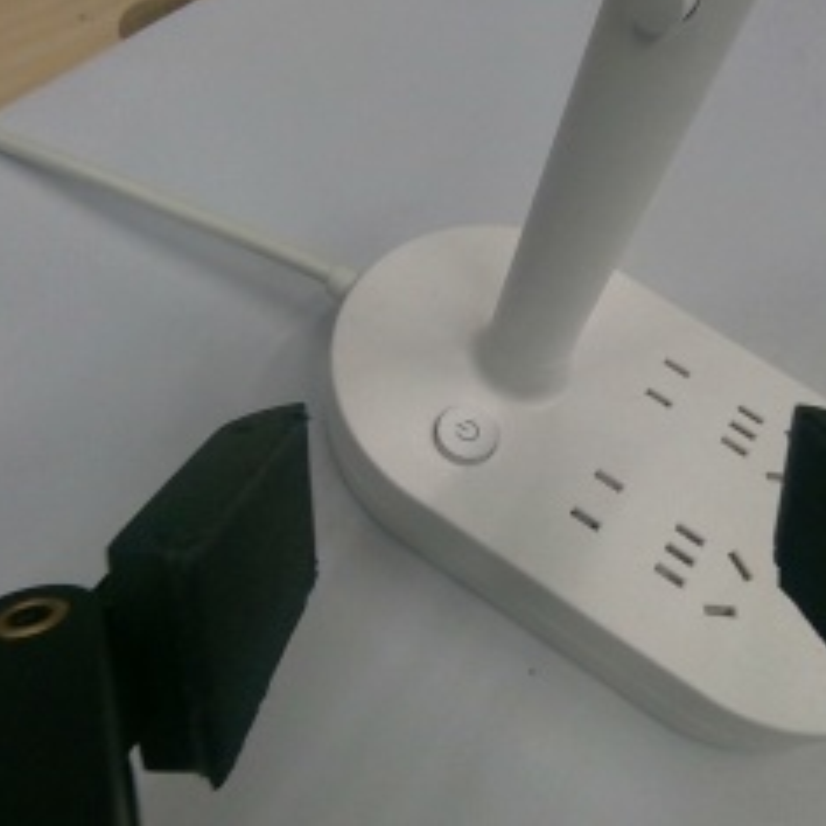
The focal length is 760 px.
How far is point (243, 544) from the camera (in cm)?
7.7
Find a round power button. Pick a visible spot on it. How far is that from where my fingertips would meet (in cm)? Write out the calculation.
Where the fingertips would meet: pixel (544, 456), depth ≈ 11.4 cm
Round power button: pixel (470, 439), depth ≈ 18.9 cm
Ahead = object depth − fingertip depth = 18.9 − 11.4 = 7.5 cm
Right of the fingertips ≈ -1.2 cm
Down from the fingertips ≈ 0.1 cm
Distance = √(ahead² + right² + down²) = √(7.5² + (-1.2)² + 0.1²) = 7.6 cm
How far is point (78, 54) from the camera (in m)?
0.307
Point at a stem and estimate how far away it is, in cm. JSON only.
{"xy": [579, 215], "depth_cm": 14.7}
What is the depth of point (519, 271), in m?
0.169
